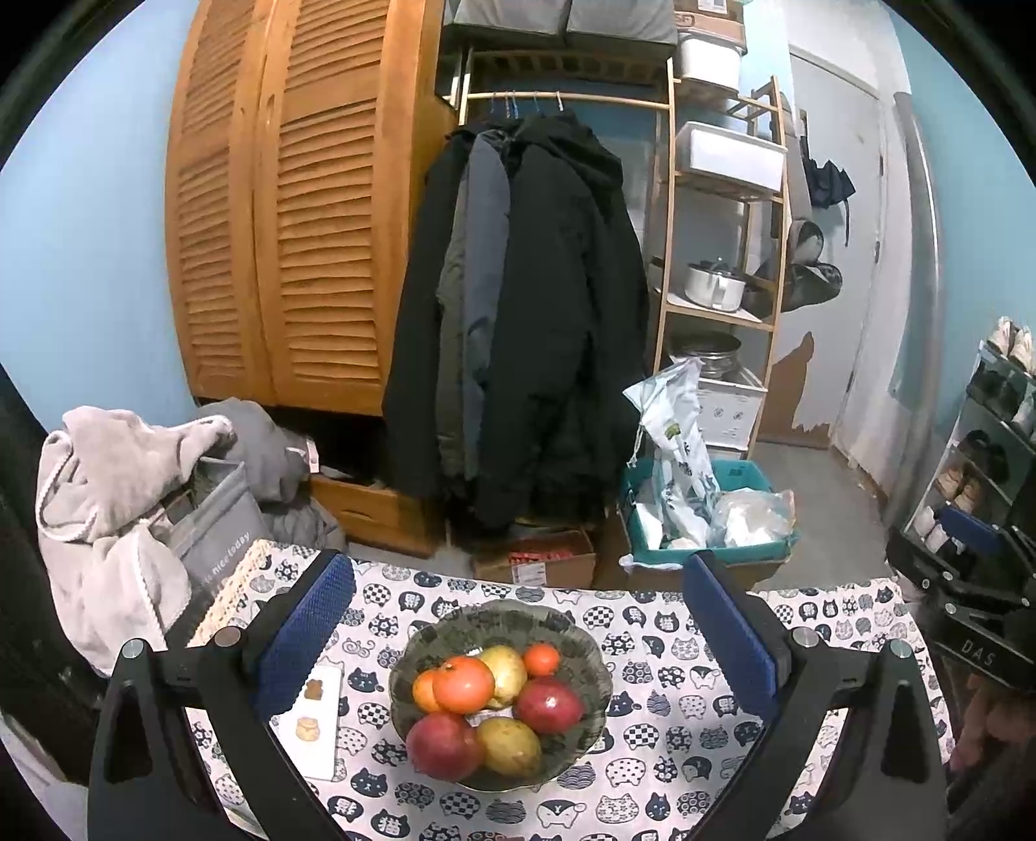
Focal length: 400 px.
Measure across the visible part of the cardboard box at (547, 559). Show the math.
Actual size ≈ 29.6 cm
Edge pixels: (472, 559), (596, 559)
Size in the image = 596 - 472 = 124 px
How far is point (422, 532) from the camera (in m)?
0.975
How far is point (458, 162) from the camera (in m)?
0.585
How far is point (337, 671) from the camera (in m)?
0.404
